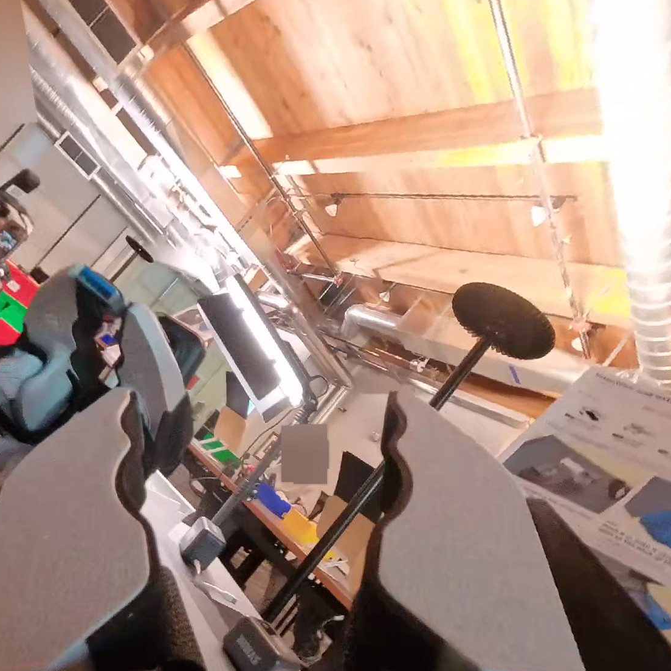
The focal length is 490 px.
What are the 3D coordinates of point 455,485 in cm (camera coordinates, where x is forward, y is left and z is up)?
(9.3, -2.2, -3.0)

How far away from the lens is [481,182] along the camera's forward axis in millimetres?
3924

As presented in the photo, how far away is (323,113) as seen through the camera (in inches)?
174.75

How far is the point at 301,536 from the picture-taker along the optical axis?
2.387 meters

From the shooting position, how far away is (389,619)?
0.065 meters

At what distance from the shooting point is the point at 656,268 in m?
2.427

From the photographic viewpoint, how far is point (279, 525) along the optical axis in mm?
2184

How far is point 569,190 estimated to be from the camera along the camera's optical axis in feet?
11.575

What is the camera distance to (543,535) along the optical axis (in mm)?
84

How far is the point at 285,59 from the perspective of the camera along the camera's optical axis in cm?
423.4
